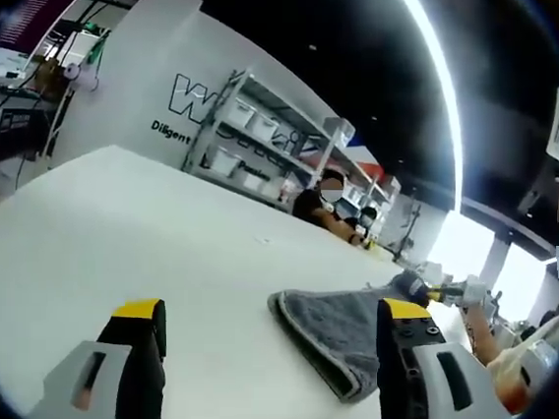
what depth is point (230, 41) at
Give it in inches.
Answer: approximately 79.3 in
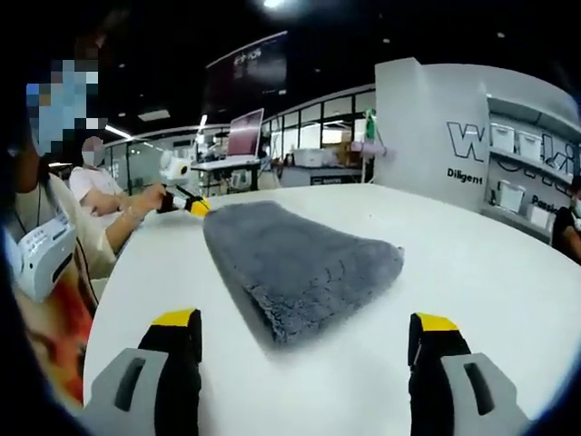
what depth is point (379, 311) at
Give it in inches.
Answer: approximately 7.0 in
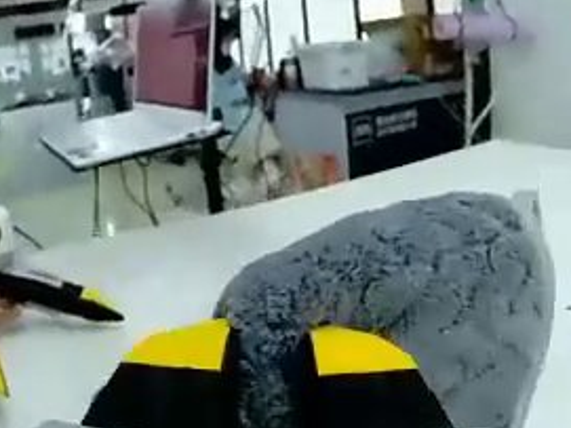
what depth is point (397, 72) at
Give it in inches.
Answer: approximately 101.3 in
